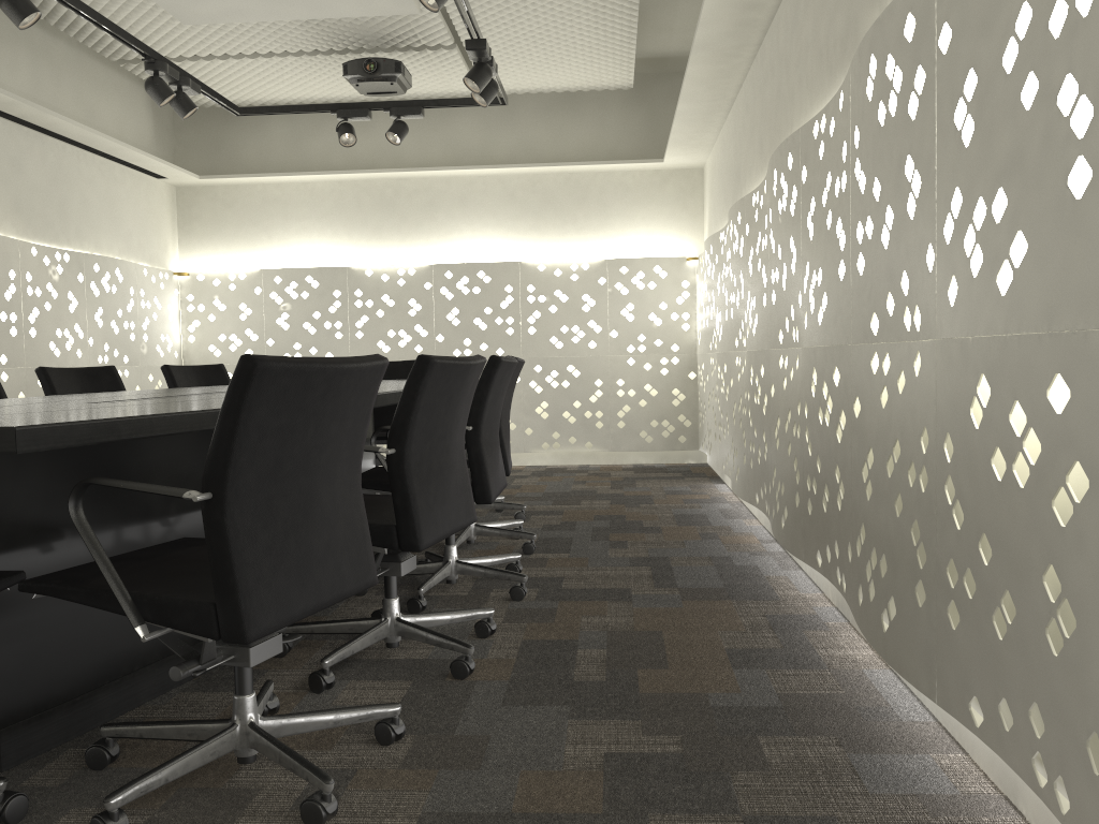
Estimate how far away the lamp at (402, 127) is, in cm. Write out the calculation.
Edges: (420, 106), (388, 142)
True size ~ 24.9 cm
Size in pixels = sqrt((420 - 388)**2 + (142 - 106)**2) = 48 px
Focal length ~ 950 px
Distance from the camera = focal length * true size / size in pixels = 950 * 24.9 / 48 = 492.8 cm
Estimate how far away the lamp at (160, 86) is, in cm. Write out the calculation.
Edges: (148, 58), (164, 105)
True size ~ 21.6 cm
Size in pixels = sqrt((164 - 148)**2 + (105 - 58)**2) = 50 px
Distance from the camera = focal length * true size / size in pixels = 950 * 21.6 / 50 = 410.4 cm
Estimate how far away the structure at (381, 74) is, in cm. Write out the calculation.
Edges: (342, 75), (411, 75)
True size ~ 38.2 cm
Size in pixels = 411 - 342 = 69 px
Distance from the camera = focal length * true size / size in pixels = 950 * 38.2 / 69 = 525.9 cm
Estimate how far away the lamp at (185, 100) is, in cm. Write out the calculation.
Edges: (177, 83), (197, 111)
True size ~ 15.6 cm
Size in pixels = sqrt((197 - 177)**2 + (111 - 83)**2) = 34 px
Distance from the camera = focal length * true size / size in pixels = 950 * 15.6 / 34 = 435.9 cm
